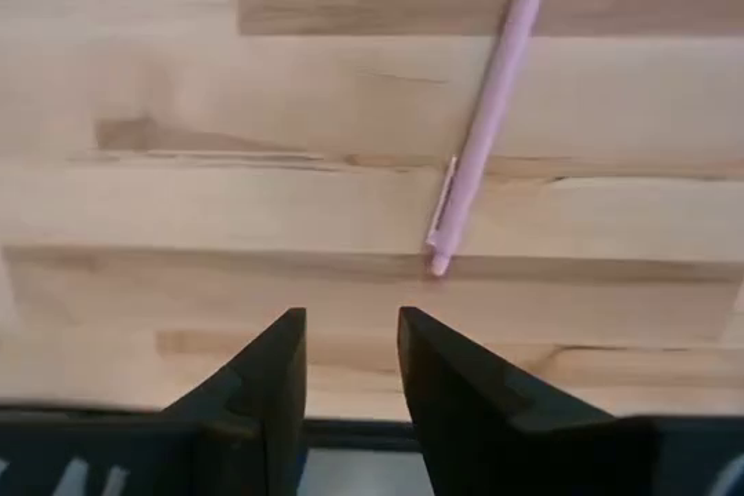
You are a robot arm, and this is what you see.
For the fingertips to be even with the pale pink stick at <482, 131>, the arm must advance 87 mm.
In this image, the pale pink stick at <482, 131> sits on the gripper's right.
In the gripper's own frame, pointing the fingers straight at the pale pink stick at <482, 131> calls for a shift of 56 mm right and 36 mm up.
